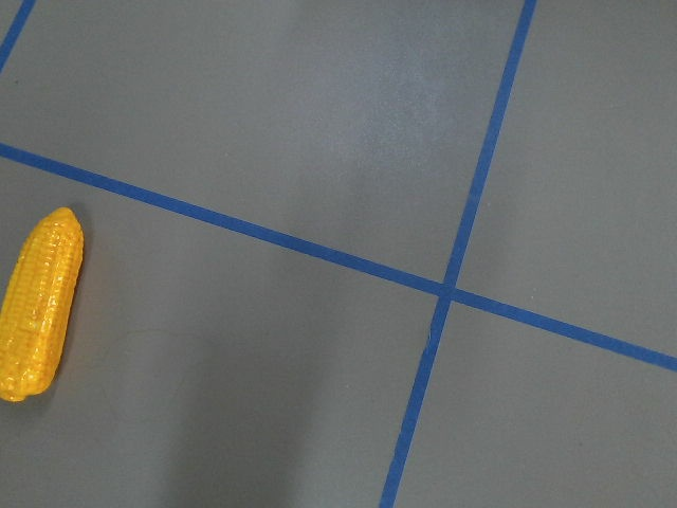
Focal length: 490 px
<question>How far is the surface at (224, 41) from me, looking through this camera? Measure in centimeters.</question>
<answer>I'd estimate 40.3 centimeters.</answer>
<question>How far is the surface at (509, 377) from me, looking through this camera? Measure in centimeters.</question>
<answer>I'd estimate 36.8 centimeters.</answer>
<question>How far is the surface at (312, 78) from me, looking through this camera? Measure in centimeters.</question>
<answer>I'd estimate 40.1 centimeters.</answer>
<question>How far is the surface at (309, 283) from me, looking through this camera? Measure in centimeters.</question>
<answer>I'd estimate 37.4 centimeters.</answer>
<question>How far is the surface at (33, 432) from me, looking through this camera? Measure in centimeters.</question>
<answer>I'd estimate 35.0 centimeters.</answer>
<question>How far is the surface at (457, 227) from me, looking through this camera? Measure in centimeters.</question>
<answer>I'd estimate 38.5 centimeters.</answer>
